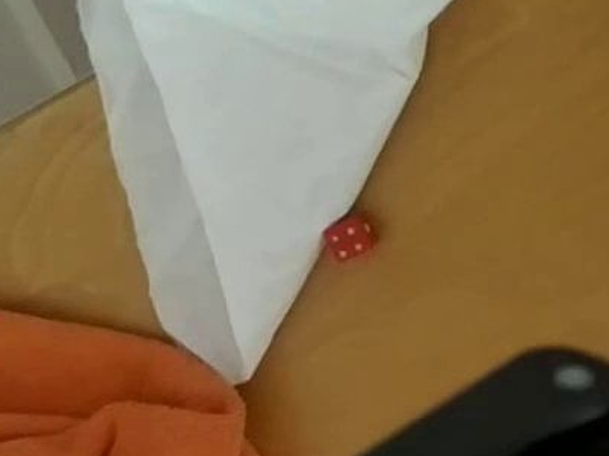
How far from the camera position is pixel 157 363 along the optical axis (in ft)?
1.618

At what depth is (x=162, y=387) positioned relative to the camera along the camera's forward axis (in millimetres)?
492

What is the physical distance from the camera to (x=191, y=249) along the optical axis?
1.576 feet

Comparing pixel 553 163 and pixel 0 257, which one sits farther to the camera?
pixel 0 257

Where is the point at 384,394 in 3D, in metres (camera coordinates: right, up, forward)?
(0.035, -0.071, 0.478)

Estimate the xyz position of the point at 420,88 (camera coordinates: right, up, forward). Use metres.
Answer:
(0.047, 0.057, 0.447)

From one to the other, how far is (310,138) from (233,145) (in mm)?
31

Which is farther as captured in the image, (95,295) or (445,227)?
(95,295)

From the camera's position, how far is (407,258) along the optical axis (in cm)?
46.3

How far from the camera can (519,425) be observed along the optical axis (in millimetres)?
110

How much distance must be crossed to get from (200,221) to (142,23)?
0.083m

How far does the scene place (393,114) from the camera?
446 millimetres

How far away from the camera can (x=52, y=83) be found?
44.42 inches

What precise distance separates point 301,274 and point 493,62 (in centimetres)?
11.8

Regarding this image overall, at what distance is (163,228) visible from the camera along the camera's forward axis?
48.3 cm

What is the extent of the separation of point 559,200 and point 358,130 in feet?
0.280

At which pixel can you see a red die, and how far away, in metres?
(351, 234), 0.457 metres
